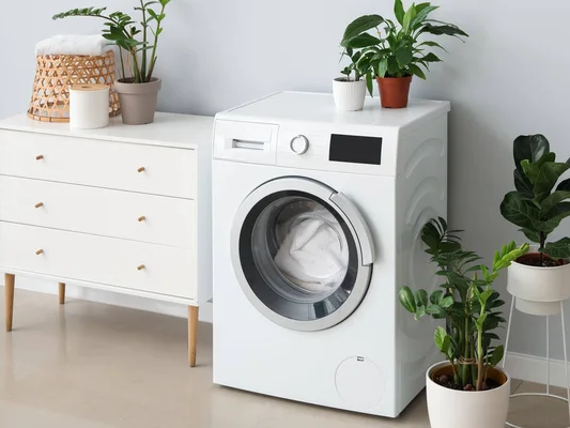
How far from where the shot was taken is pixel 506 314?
123 inches

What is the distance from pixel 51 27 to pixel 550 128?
186cm

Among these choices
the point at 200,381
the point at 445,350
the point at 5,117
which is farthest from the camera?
the point at 5,117

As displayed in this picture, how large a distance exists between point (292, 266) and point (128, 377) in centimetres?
67

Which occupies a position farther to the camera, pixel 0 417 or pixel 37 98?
pixel 37 98

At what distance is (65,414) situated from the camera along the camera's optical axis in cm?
293

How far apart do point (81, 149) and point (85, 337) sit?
2.29 ft

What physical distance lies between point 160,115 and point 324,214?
0.89 metres

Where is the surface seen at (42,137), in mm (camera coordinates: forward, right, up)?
(3321, -808, 255)

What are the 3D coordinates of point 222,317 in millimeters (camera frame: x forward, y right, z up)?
(3041, -189, -315)

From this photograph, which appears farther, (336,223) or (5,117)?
(5,117)

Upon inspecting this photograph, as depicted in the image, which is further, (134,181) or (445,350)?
(134,181)

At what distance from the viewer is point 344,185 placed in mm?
2771

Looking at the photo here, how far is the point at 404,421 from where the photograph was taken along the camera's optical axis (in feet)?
9.53

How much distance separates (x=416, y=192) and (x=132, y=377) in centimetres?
110

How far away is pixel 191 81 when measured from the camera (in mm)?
3510

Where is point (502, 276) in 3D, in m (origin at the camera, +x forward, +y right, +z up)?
(3.12, 0.68, -0.20)

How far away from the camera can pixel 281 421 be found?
290 cm

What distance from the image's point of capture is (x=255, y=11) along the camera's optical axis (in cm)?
334

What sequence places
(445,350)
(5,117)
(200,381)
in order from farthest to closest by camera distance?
1. (5,117)
2. (200,381)
3. (445,350)

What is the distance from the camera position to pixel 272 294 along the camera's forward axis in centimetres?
296

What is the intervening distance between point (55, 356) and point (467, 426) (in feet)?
4.78

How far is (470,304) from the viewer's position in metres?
2.66
